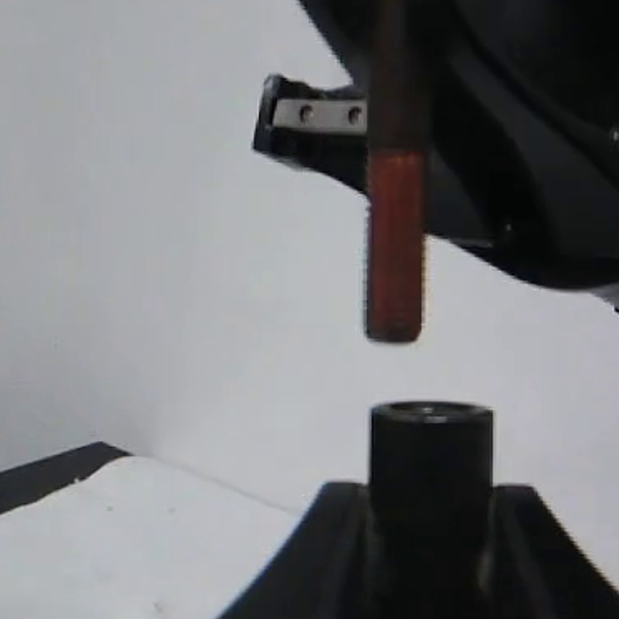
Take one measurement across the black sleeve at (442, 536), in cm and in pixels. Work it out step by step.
True span ≈ 1.5 cm
Endpoints: (374, 535), (486, 538)
Apparent span = √((486 − 374)² + (538 − 535)²) = 112 px
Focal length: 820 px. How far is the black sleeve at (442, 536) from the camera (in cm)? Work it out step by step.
Depth = focal length × true span ÷ apparent span = 820 × 1.5 ÷ 112 = 11.0 cm
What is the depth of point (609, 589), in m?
0.09
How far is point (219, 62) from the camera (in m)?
0.72
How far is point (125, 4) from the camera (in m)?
0.74
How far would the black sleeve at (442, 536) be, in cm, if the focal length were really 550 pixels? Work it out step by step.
Depth = focal length × true span ÷ apparent span = 550 × 1.5 ÷ 112 = 7.4 cm
